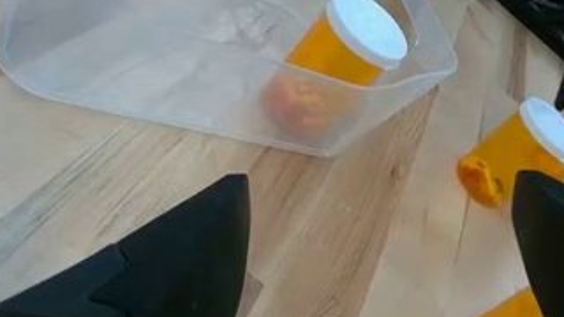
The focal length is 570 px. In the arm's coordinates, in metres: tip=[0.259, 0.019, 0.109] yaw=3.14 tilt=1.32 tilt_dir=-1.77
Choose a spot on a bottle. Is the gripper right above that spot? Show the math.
Bottle: pixel (341, 55)
Spot straight below the gripper: below the image
Offset right in the image ≈ 0.033 m
Offset up in the image ≈ 0.146 m
Image right, in the arm's axes = (cos(yaw), sin(yaw)) = (cos(3.14), sin(3.14)) = (-1.000, 0.002)
Image up, in the arm's axes = (-sin(yaw), cos(yaw)) = (-0.002, -1.000)
Move = offset right × image right + offset up × image up = 0.033 × (-1.000, 0.002) + 0.146 × (-0.002, -1.000) = (-0.033, -0.146) m
New position = tip + move = (0.259, 0.019) + (-0.033, -0.146) = (0.226, -0.127) m
Length of the move = √((-0.033)² + (-0.146)²) = 0.150 m
Lined up (within 0.02 m)? 0.150 ≥ 0.02, so no
